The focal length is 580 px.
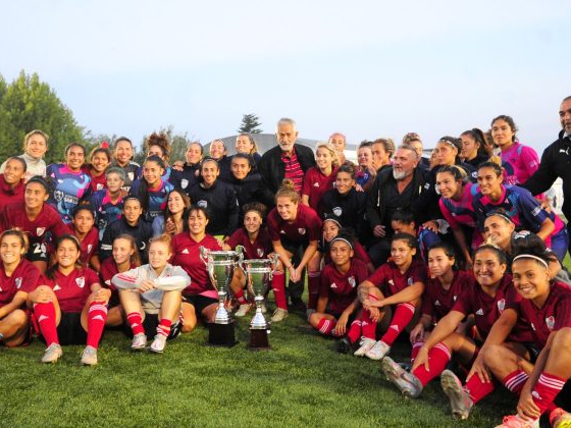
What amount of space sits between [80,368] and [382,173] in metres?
3.34

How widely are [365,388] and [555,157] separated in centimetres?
263

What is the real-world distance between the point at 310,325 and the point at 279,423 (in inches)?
105

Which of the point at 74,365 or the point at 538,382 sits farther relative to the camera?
the point at 74,365

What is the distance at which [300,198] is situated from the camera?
661cm

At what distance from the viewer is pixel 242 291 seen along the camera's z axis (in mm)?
6304

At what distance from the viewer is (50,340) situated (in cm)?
440

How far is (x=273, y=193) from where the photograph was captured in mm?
6757

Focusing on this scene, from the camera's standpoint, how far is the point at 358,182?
657cm

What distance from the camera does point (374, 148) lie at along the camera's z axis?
21.6 ft

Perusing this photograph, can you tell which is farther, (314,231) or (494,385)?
(314,231)

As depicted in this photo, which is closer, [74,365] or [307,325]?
[74,365]

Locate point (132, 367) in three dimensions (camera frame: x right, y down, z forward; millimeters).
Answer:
(-1098, 1097, 4157)

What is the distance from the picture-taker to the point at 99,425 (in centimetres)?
303

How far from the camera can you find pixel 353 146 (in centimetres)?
3949

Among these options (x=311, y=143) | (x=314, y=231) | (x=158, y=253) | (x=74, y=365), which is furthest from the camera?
(x=311, y=143)

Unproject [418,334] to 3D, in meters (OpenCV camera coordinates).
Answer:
(1.03, 0.94, 4.54)

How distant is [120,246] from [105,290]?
1.95 ft

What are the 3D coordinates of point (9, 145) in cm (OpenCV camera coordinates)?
(-1586, -396, 3333)

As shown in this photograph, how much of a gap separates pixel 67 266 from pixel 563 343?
12.4 ft

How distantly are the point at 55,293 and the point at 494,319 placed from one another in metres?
3.40

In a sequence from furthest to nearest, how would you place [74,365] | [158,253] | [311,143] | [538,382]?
[311,143]
[158,253]
[74,365]
[538,382]

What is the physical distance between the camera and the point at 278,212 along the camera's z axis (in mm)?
5871
